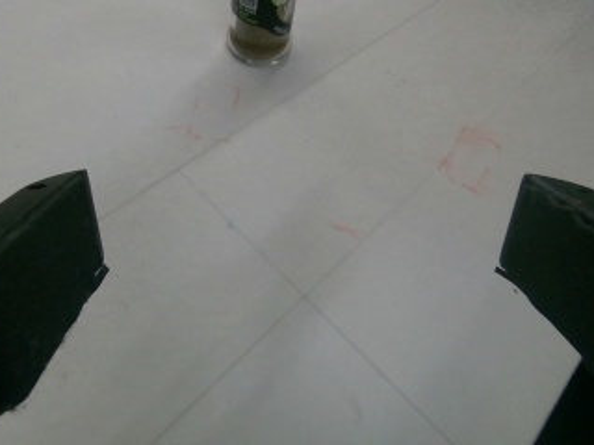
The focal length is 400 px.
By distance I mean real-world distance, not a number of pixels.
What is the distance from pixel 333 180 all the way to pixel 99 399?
0.15m

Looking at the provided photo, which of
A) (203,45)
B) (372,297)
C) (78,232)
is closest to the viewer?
(78,232)

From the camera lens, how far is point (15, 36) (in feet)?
0.77

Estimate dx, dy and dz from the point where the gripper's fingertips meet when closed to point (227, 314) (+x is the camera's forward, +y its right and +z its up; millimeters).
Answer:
(65, -29, -44)

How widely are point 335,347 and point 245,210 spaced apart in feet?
0.25

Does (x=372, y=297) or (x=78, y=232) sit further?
(x=372, y=297)

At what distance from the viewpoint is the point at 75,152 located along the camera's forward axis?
0.20 m

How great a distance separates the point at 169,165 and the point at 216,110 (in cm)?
4.6

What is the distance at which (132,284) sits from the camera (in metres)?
0.17

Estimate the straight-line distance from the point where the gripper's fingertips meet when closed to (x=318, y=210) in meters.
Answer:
0.10

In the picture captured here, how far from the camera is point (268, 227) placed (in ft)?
0.65

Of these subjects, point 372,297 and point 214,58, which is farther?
point 214,58

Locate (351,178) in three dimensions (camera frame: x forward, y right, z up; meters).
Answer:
(0.220, 0.029, 0.024)

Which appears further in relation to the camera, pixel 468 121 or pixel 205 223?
pixel 468 121

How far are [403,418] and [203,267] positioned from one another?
105mm

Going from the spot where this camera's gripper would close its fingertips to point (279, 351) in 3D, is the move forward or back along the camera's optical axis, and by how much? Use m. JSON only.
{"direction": "forward", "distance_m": 0.061}

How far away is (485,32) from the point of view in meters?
0.30

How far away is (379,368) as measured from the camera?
0.17 metres

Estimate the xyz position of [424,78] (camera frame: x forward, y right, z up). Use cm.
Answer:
(26.9, 8.3, 9.5)

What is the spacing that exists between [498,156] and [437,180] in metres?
0.05

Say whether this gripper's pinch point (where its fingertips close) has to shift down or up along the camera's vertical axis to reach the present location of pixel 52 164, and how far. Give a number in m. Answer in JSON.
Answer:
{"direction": "up", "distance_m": 0.025}

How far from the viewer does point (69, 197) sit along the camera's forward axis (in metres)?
0.07

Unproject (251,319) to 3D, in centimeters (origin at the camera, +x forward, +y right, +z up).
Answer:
(17.4, -2.0, -4.2)

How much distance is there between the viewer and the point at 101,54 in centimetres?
23.6

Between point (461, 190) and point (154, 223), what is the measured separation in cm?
16.4

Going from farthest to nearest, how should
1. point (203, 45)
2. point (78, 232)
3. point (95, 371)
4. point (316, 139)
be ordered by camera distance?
1. point (203, 45)
2. point (316, 139)
3. point (95, 371)
4. point (78, 232)

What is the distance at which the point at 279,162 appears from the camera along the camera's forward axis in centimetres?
21.7
